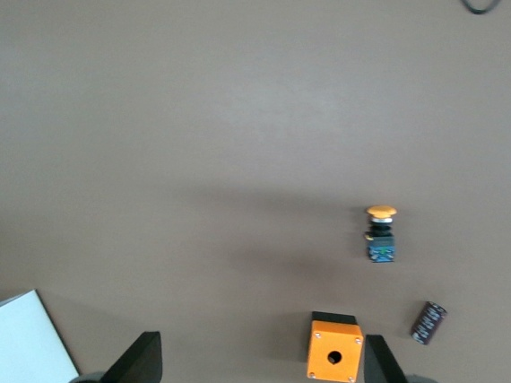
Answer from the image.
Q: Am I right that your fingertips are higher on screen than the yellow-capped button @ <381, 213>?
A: No.
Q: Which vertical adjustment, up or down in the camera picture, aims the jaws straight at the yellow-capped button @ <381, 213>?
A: For pointing at the yellow-capped button @ <381, 213>, the required shift in the wrist image is up.
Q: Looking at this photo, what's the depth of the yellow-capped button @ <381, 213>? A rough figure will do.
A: From the lens, the yellow-capped button @ <381, 213> is about 497 millimetres away.
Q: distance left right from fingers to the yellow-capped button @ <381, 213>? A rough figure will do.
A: The left-right offset of the yellow-capped button @ <381, 213> with respect to the end effector is 146 millimetres right.
